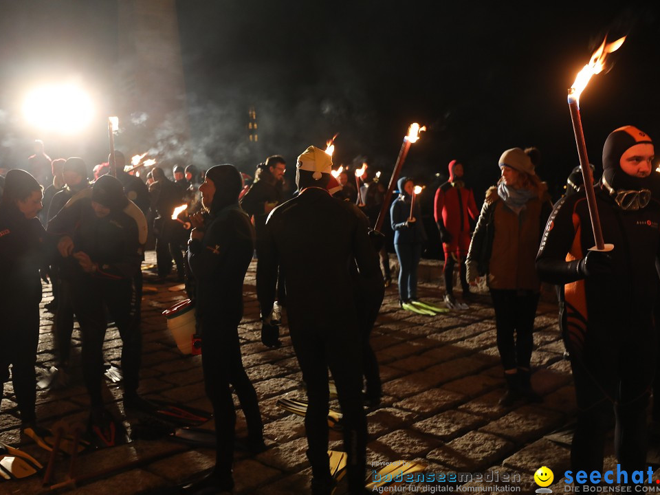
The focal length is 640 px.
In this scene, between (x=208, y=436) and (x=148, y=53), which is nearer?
(x=208, y=436)

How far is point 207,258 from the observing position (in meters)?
3.98

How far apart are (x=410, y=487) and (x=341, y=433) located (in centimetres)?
101

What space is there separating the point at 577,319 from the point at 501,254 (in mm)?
2144

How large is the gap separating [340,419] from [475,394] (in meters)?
1.24

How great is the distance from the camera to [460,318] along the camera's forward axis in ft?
27.0

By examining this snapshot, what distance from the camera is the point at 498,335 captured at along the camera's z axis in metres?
5.46

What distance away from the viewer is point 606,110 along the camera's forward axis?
26310 mm

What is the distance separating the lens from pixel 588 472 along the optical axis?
327cm

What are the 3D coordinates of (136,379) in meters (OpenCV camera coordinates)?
(-1.63, 1.11, 5.34)

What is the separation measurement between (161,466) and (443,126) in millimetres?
28694

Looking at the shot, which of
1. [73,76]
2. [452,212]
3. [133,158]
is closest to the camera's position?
[452,212]

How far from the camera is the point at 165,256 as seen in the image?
1195cm

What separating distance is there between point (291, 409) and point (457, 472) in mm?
1604

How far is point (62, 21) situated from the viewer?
25.4 meters

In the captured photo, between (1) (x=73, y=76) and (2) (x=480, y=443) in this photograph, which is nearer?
(2) (x=480, y=443)

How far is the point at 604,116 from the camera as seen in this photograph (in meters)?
26.2

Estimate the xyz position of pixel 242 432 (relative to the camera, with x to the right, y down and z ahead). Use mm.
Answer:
(-652, 1377, 4719)

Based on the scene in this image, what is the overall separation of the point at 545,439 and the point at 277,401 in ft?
7.01

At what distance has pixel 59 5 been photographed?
25.3m

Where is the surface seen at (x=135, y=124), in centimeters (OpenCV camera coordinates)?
(-882, -560, 2876)

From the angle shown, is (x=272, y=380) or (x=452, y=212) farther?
(x=452, y=212)

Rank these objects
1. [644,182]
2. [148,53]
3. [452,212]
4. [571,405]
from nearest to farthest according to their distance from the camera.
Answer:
1. [644,182]
2. [571,405]
3. [452,212]
4. [148,53]
